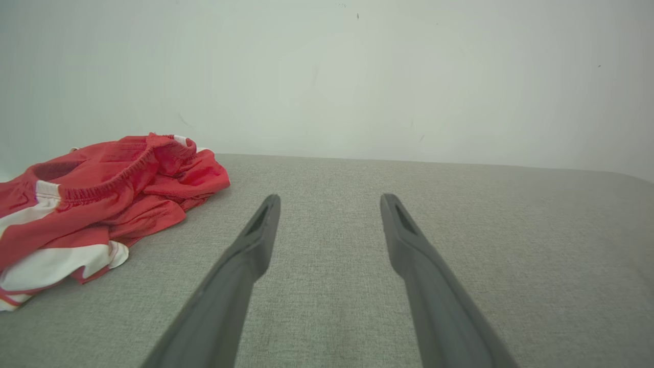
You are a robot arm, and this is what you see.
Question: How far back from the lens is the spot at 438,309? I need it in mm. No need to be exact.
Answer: 66

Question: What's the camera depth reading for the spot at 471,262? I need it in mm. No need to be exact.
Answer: 250

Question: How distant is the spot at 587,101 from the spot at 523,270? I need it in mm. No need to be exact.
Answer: 640

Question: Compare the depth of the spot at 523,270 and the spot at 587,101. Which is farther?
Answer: spot at 587,101

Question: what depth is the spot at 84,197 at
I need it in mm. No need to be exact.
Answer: 223

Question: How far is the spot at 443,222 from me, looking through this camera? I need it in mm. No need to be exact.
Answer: 302

